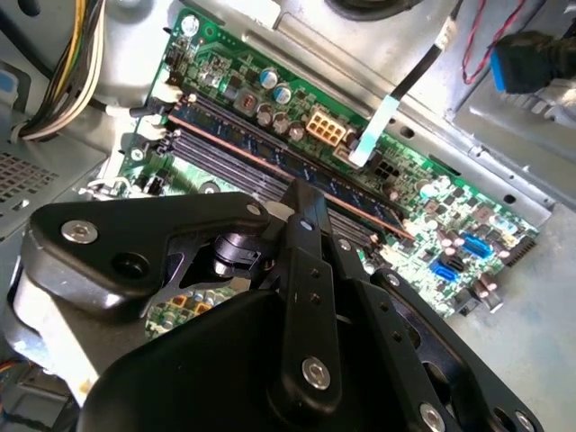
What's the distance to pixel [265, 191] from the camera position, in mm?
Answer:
203 millimeters
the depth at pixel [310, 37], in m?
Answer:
0.183 meters
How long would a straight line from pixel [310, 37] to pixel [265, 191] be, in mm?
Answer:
85 millimeters
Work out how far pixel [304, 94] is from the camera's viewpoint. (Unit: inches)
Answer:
7.2 inches
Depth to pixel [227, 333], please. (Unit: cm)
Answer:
7.0 centimeters
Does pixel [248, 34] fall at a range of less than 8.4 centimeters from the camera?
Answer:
no
